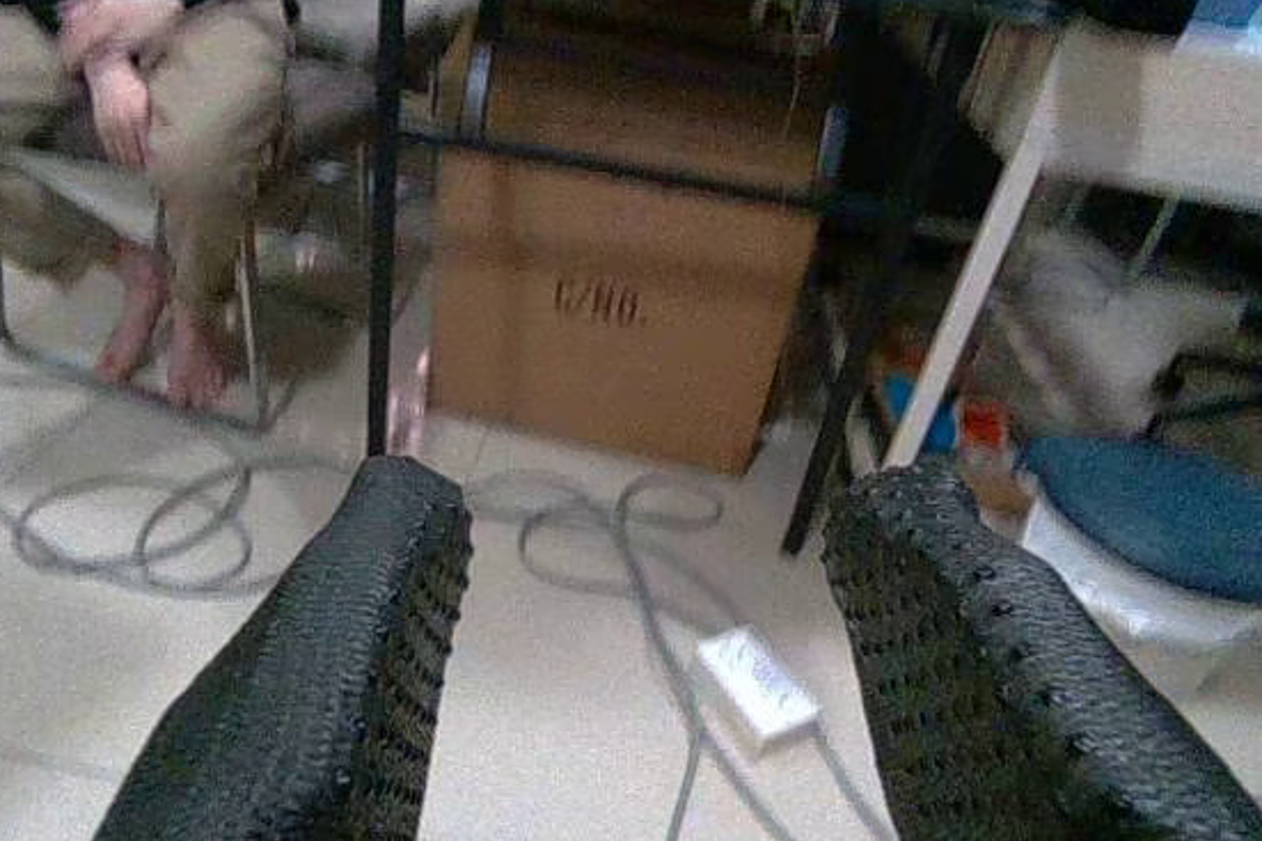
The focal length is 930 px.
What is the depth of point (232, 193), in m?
1.044
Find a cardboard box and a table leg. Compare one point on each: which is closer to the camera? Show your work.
Cardboard box: pixel (612, 310), depth: about 123.2 cm
Table leg: pixel (963, 37), depth: about 88.7 cm
Comparison: 88.7 < 123.2
Answer: table leg
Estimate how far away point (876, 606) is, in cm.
9.1
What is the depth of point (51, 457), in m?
1.176
